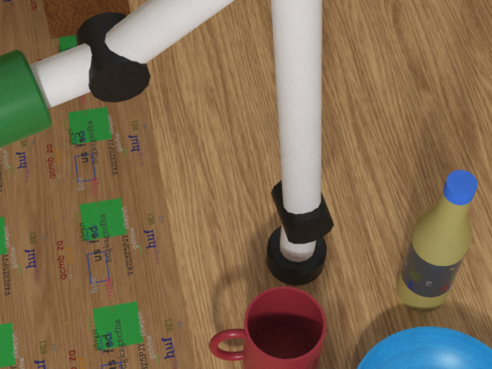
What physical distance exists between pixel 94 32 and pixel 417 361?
518mm

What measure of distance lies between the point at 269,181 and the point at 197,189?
9.1 centimetres

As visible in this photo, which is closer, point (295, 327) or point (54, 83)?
point (54, 83)

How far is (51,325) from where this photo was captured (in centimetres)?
204.9

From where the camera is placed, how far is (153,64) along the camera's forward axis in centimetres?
131.0

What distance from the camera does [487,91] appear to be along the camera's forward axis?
51.02 inches

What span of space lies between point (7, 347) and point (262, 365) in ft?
3.773

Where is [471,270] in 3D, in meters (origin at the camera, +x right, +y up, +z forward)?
(0.267, -0.101, 1.151)

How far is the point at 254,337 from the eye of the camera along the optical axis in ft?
3.588

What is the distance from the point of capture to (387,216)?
3.901 feet

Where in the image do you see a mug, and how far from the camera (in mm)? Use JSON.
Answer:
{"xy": [277, 331], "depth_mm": 1100}

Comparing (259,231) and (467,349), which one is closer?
(467,349)

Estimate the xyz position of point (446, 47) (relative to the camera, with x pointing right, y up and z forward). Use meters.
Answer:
(0.275, 0.188, 1.336)

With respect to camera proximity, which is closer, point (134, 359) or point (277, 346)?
point (277, 346)

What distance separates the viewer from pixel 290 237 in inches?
40.82

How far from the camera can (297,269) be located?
110.8 cm

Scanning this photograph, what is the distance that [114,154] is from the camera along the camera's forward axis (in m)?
2.284

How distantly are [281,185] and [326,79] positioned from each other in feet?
0.988
